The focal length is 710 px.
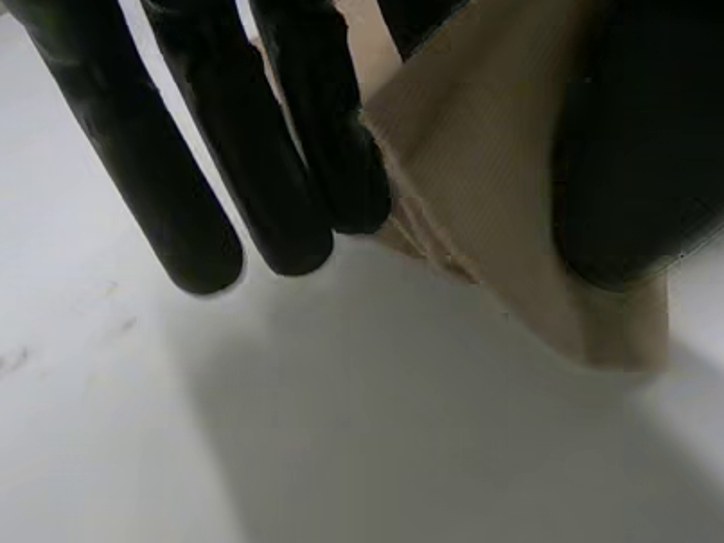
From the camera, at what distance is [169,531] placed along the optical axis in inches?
9.41

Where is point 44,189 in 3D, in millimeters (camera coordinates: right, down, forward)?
(-181, -47, 411)

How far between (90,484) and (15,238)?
0.180 meters

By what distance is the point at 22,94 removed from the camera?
510 mm

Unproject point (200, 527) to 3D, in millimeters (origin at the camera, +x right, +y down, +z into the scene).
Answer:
(-54, 86, 236)

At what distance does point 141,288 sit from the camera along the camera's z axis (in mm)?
325

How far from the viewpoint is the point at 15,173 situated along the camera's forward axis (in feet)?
1.431

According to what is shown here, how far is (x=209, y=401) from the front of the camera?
0.270 m

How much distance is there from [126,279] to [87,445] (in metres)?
0.086

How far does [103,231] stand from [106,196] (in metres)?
0.029

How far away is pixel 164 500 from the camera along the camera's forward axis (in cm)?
24.8

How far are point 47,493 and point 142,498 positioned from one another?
0.141ft

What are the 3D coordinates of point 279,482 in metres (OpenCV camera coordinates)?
(-0.028, 0.071, 0.238)

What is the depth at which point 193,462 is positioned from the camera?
0.254 m

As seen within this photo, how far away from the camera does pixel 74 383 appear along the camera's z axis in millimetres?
299

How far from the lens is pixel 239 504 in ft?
0.778
